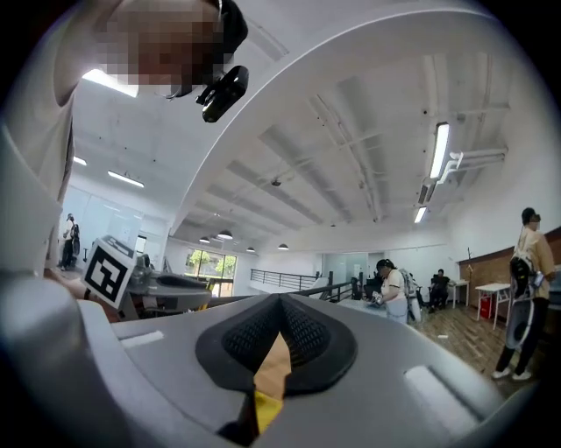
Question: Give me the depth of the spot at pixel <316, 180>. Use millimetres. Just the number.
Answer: 3476

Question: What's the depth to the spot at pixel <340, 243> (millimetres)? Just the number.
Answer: 5842

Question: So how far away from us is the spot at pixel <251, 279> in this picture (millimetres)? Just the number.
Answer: 6696

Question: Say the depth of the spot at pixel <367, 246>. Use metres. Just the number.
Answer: 5.060

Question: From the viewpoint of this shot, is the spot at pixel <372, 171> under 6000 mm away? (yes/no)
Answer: Yes.

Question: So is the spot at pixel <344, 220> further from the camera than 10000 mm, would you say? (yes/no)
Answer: No.

